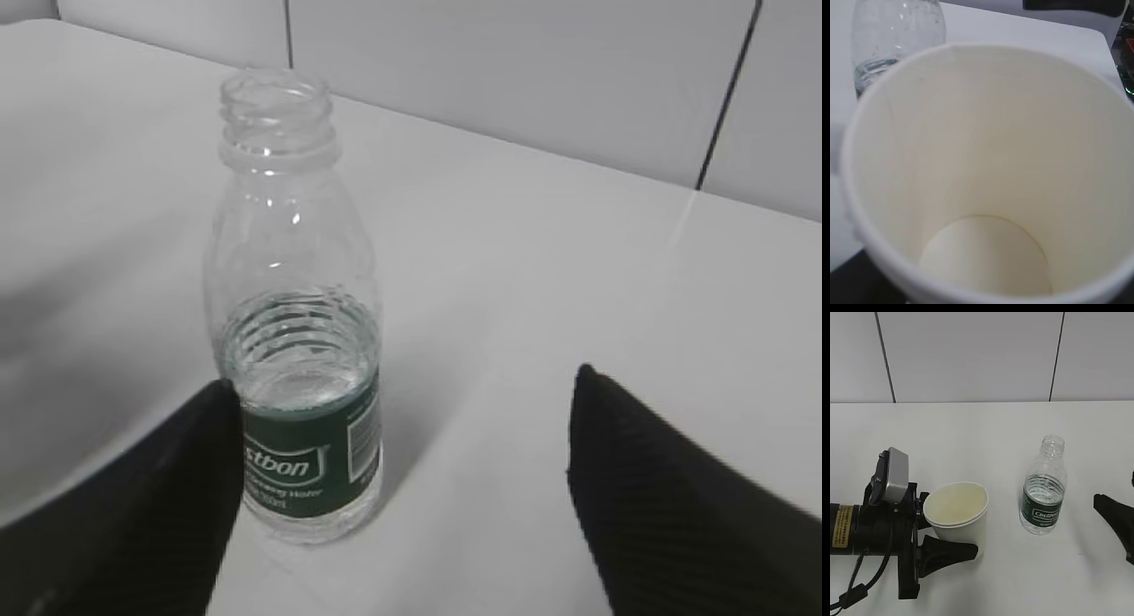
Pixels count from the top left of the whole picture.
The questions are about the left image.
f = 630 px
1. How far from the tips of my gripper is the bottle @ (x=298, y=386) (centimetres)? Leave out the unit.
8.1
